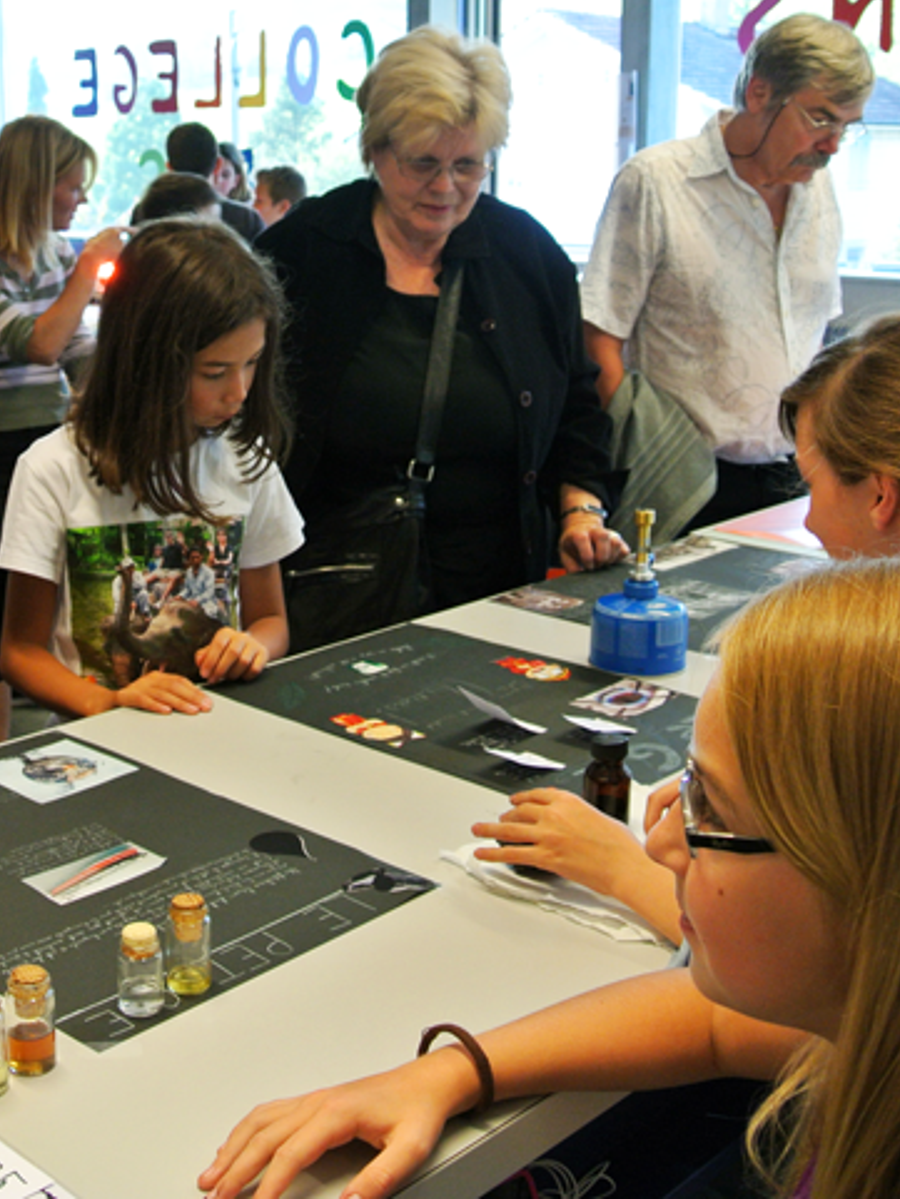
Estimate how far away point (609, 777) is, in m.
1.426
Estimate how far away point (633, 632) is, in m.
1.886
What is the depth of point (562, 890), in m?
1.293
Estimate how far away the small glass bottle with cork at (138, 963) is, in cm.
109.3
